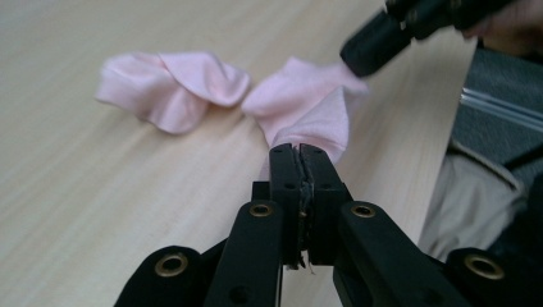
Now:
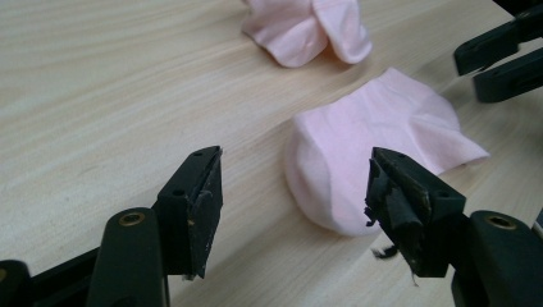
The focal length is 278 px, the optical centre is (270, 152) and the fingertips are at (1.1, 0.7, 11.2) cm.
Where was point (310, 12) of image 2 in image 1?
[176, 83]
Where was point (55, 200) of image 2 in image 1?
out of view
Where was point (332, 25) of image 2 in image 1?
[196, 87]
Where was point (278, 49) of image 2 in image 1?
[166, 124]
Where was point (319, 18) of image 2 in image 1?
[185, 86]
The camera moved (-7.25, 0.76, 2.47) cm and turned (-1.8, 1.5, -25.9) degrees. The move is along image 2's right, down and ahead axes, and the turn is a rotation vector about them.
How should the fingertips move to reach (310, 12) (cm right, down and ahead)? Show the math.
In image 1: (176, 83)
Lens distortion: small
Without the rotation = (176, 83) rotated by (1.8, -1.5, 25.9) degrees = (209, 37)
Shift in x = 209 - 310 = -101 px
Pixels from centre = 209 - 270 = -61 px
Depth = (focal length * move right - pixels from centre * move ahead) / shift = (278 * (-7.25) - (-61) * 2.47) / (-101) = (-2015.5 - (-150.67)) / (-101) = -1864.83 / (-101) = 18.5 cm
Right of the camera: about 2.7 cm
Down from the camera: about -9.5 cm
Offset = (right, down, depth) - fingertips = (2.7, -9.5, 18.5) - (1.1, 0.7, 11.2) = (1.6, -10.2, 7.3) cm
Between the fingers? no
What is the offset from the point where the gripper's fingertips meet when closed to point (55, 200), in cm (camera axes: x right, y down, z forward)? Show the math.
In image 1: out of view, so can't triangulate
Depth by eye: about 12.2 cm
Right of the camera = (x - centre x) * depth / focal length = (55 - 270) * 12.2 / 278 = -9.4 cm
Down from the camera = (y - centre y) * depth / focal length = (200 - 152) * 12.2 / 278 = 2.1 cm
Offset = (right, down, depth) - fingertips = (-9.4, 2.1, 12.2) - (1.1, 0.7, 11.2) = (-10.5, 1.4, 1.0) cm
Between the fingers? no
